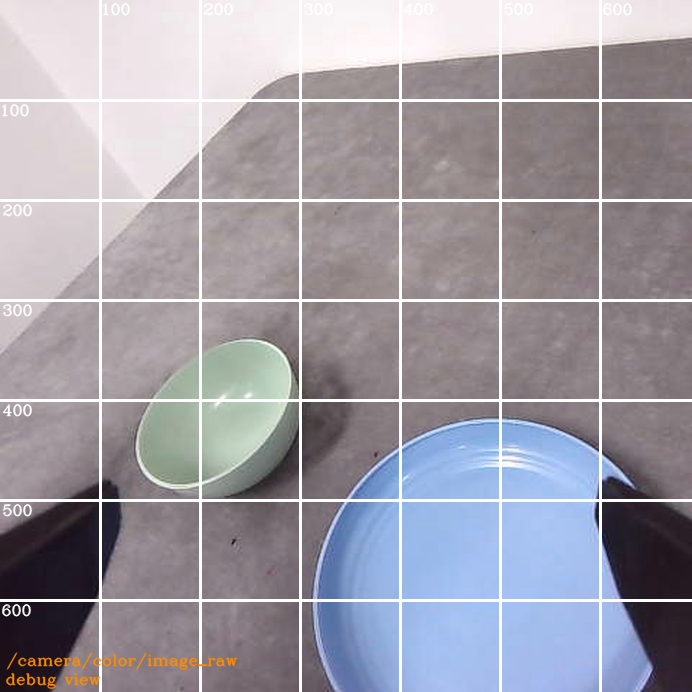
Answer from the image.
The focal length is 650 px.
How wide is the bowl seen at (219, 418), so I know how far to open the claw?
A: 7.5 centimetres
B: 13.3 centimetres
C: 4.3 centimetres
B: 13.3 centimetres
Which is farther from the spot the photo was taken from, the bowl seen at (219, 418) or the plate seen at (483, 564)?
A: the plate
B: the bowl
B: the bowl
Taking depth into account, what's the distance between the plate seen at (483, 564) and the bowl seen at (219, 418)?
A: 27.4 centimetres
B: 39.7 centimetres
A: 27.4 centimetres
